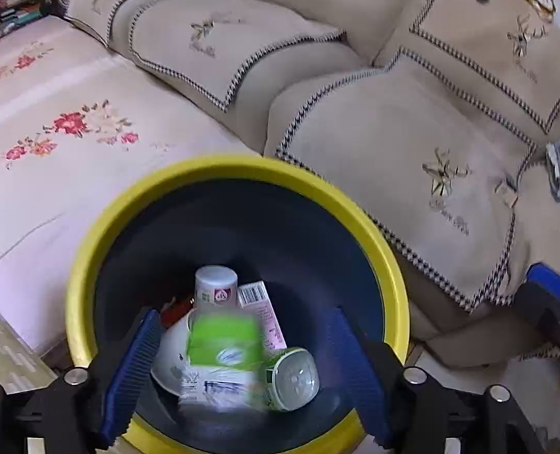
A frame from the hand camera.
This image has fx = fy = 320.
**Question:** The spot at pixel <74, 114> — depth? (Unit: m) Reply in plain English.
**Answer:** In camera coordinates, the spot at pixel <74, 114> has a depth of 0.856 meters.

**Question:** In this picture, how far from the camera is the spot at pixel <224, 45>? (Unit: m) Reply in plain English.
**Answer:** The spot at pixel <224, 45> lies at roughly 0.762 meters from the camera.

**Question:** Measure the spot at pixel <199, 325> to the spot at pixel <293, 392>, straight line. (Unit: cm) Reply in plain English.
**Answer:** The estimated distance from the spot at pixel <293, 392> to the spot at pixel <199, 325> is 9.8 centimeters.

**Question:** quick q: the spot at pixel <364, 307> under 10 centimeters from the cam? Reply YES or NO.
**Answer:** NO

